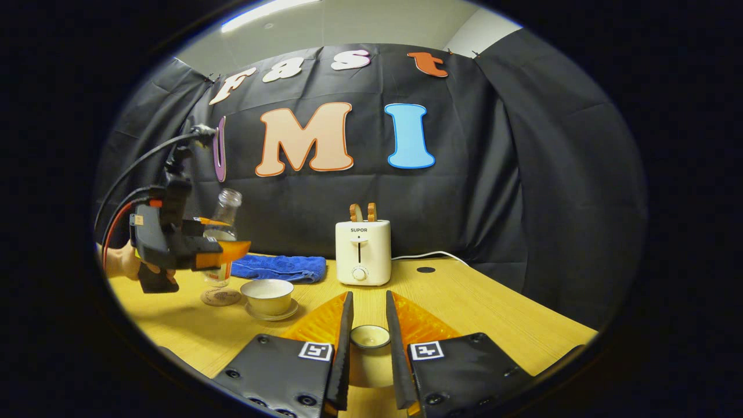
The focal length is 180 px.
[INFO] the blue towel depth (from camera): 0.450 m.
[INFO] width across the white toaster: 0.131 m.
